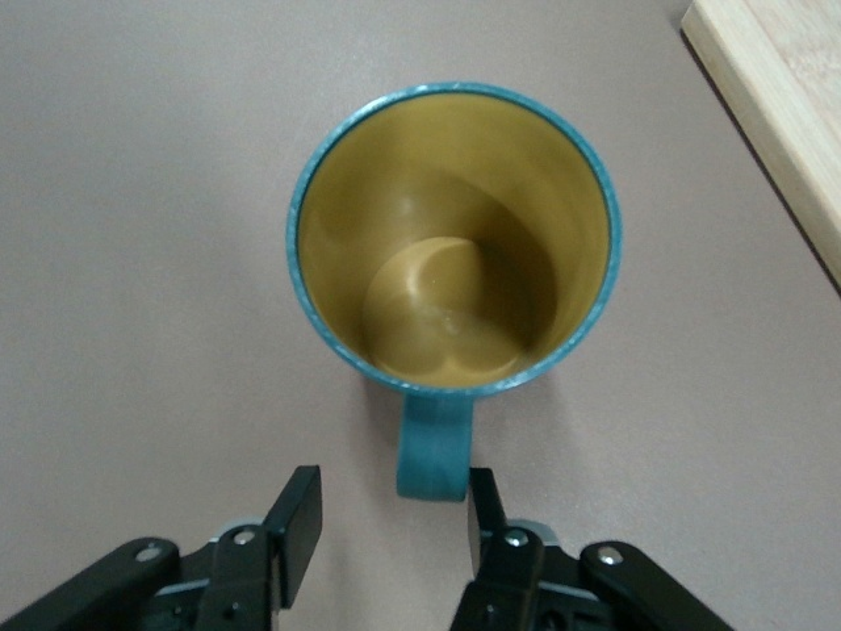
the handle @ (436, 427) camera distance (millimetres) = 143
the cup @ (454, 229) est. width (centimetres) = 7.2
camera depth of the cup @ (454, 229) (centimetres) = 19.5
